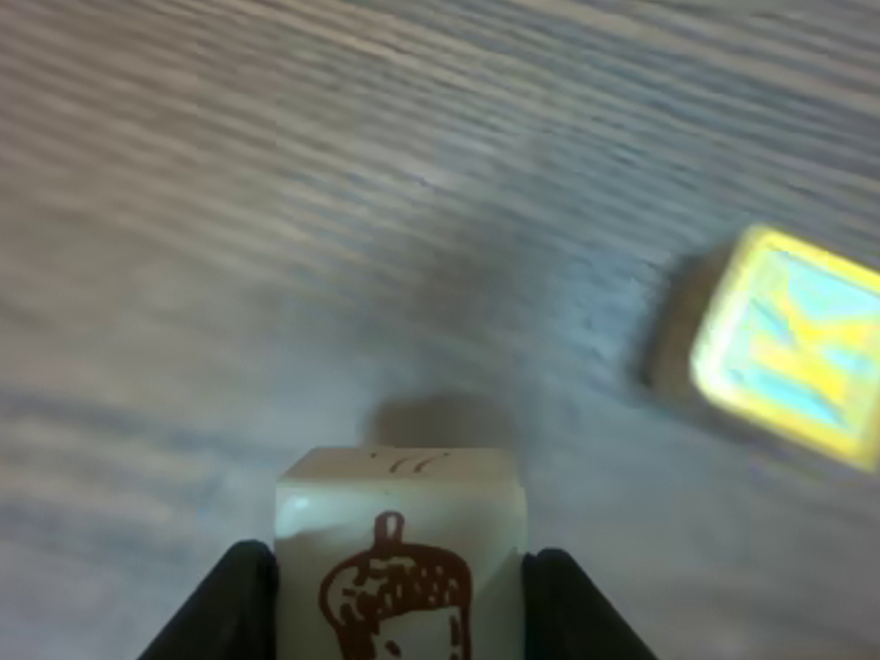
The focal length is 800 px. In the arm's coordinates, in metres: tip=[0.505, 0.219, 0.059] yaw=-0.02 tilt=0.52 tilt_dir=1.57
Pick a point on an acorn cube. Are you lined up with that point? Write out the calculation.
Acorn cube: at (400, 592)
Going straight down, the gripper lands at: (424, 590)
Gap right in the image ≈ -0.003 m
Gap up in the image ≈ 0.001 m
Image right, in the arm's axes = (cos(yaw), sin(yaw)) = (cos(-0.02), sin(-0.02)) = (1.000, -0.020)
Image up, in the arm's axes = (-sin(yaw), cos(yaw)) = (0.020, 1.000)
Move = gap right × image right + gap up × image up = -0.003 × (1.000, -0.020) + 0.001 × (0.020, 1.000) = (-0.003, 0.001) m
New position = tip + move = (0.505, 0.219) + (-0.003, 0.001) = (0.502, 0.220) m
Length of the move = √((-0.003)² + 0.001²) = 0.003 m
Lined up (within 0.02 m)? 0.003 < 0.02, so yes
